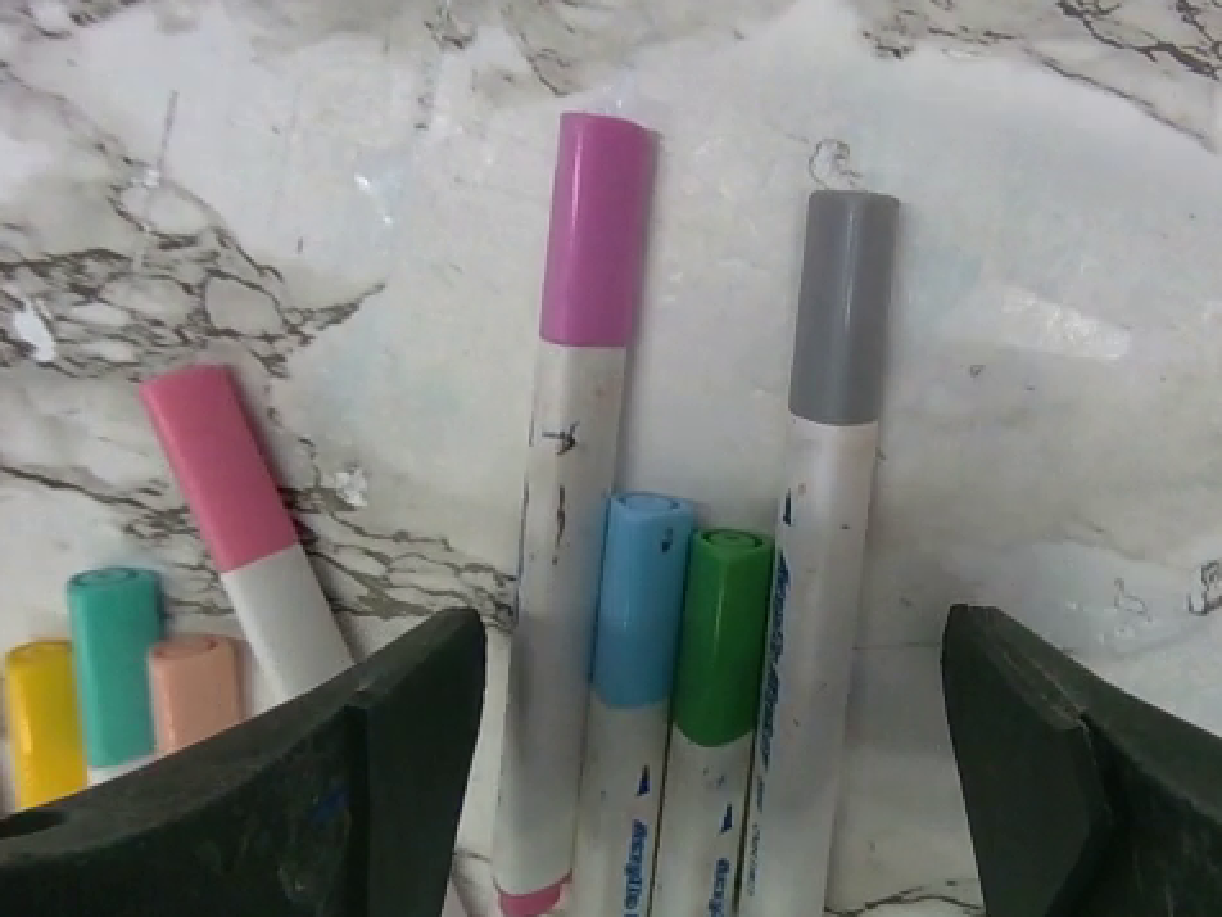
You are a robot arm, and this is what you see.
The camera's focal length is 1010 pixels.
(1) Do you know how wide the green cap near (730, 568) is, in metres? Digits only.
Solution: 0.013
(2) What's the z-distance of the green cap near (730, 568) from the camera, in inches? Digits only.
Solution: 5.7
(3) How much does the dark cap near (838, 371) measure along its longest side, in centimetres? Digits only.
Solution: 3.1
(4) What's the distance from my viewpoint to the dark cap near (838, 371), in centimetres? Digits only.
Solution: 13.6
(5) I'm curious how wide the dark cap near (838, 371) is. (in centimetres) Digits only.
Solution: 1.2
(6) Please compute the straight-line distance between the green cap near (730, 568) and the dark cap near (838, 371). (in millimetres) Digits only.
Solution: 32
